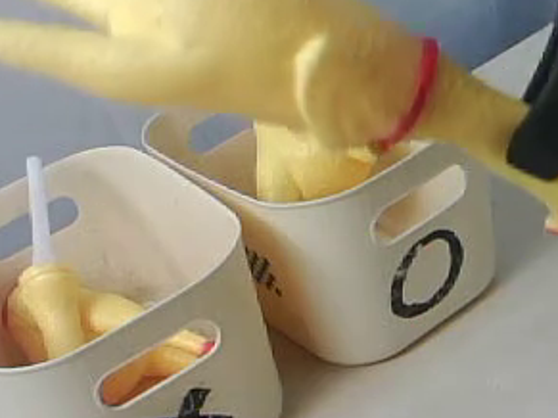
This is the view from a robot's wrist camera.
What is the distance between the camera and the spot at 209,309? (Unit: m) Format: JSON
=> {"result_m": 0.534}
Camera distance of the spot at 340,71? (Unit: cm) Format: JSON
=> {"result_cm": 34.0}
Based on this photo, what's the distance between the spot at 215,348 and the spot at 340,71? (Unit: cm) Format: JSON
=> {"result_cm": 25.1}
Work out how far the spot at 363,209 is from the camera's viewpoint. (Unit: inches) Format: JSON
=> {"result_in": 22.5}
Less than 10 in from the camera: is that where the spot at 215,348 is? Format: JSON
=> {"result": false}
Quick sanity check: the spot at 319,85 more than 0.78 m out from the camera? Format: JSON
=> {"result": false}
